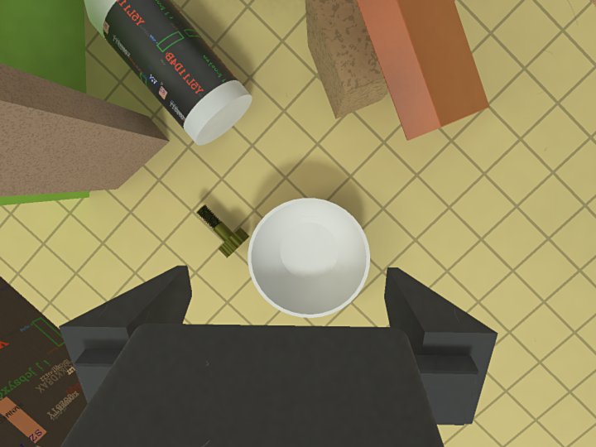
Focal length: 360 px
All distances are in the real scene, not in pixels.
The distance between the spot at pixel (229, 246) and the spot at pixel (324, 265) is 0.09 m.
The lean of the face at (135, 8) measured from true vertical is 77 degrees.
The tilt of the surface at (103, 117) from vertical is 0 degrees.
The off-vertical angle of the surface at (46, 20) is 0 degrees.
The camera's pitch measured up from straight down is 8 degrees.
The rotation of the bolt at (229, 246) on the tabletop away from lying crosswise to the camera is 46 degrees.
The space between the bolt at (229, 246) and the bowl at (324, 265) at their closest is 0.01 m.
